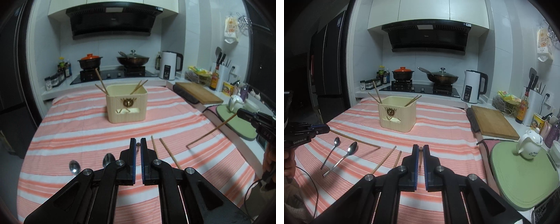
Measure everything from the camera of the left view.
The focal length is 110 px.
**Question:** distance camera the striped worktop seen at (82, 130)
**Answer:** 38.5 cm.

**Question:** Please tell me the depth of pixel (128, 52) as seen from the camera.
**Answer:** 113.9 cm.

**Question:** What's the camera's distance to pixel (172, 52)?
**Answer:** 73.2 cm.

